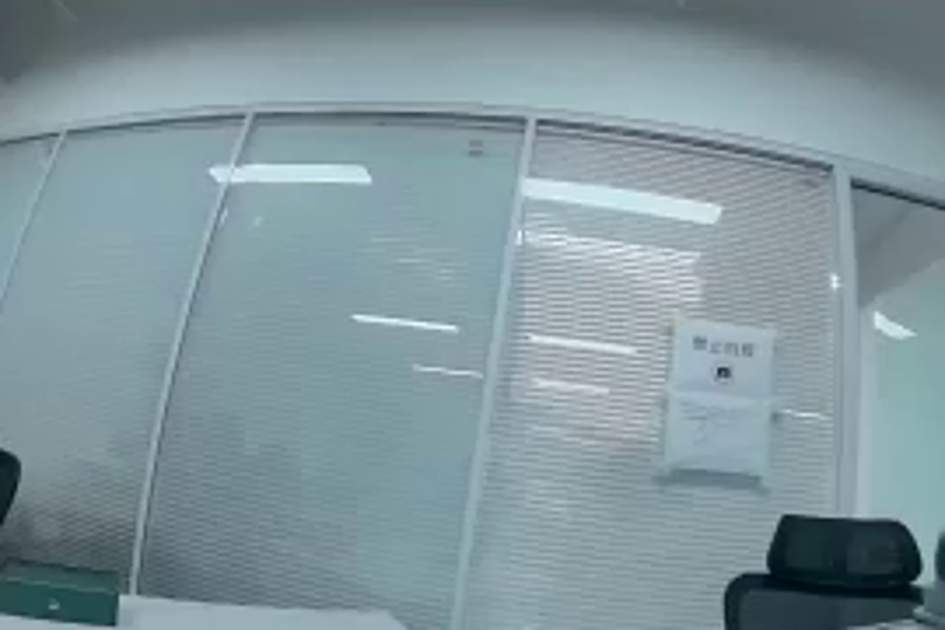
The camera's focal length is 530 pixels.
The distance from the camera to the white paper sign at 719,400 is 151.9 centimeters.
